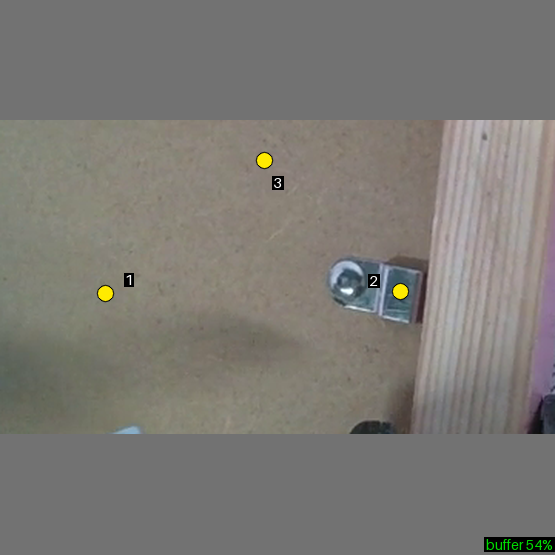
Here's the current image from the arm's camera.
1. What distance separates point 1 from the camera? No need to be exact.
0.13 meters.
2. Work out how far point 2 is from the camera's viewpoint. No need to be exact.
0.10 meters.
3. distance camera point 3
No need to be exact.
0.11 meters.
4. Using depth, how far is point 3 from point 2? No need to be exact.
0.03 meters.
